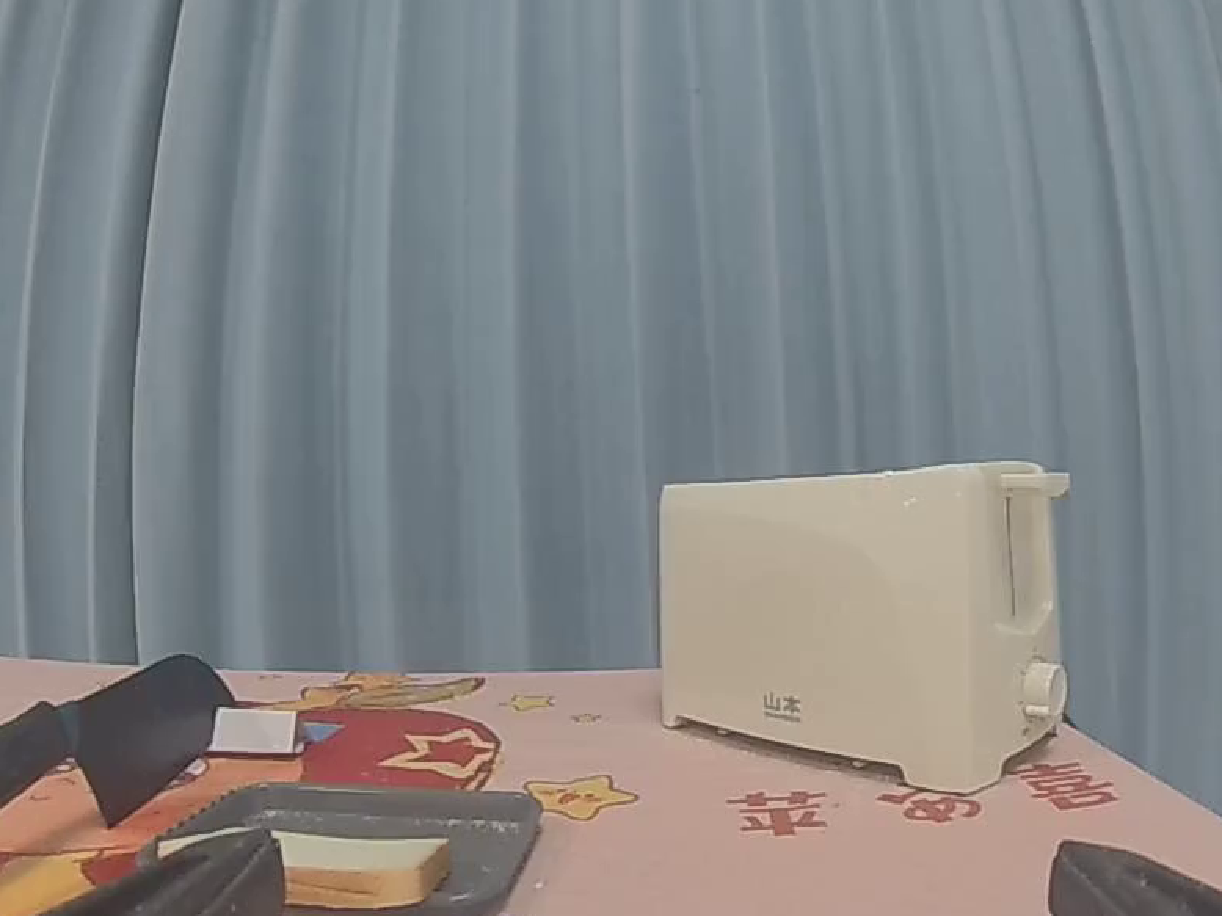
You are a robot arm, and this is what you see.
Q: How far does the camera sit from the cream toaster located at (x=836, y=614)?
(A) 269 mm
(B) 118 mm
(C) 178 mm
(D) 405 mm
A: (D) 405 mm
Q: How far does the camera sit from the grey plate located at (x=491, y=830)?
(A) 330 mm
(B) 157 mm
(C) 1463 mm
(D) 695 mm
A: (A) 330 mm
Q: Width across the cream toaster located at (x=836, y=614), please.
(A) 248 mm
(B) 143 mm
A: (B) 143 mm
